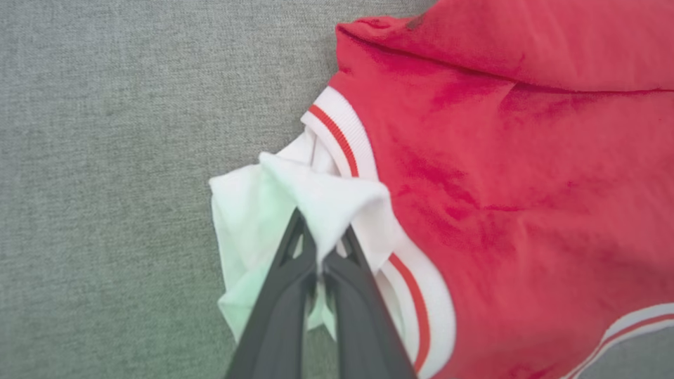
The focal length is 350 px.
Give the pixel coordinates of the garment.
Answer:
[241,207]

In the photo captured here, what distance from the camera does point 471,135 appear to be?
151mm

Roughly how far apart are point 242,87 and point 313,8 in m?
0.053

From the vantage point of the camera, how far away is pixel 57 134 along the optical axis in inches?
4.90

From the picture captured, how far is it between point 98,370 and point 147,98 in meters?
0.100

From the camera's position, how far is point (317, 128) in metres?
0.130

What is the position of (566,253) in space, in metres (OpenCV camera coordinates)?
(0.100, 0.028, 0.156)

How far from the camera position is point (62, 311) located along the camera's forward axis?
0.386 feet

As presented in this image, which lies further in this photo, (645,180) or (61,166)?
(645,180)

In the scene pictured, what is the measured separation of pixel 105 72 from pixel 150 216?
0.206 feet

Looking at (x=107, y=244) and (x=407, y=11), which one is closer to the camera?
(x=107, y=244)

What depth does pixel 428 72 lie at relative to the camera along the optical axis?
0.494ft

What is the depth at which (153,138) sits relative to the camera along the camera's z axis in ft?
0.431

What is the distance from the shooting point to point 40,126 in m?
0.124

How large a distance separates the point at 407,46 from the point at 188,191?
0.108 meters

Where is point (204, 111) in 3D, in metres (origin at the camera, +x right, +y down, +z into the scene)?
(-0.054, -0.032, 0.137)

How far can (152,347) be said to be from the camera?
12.4cm
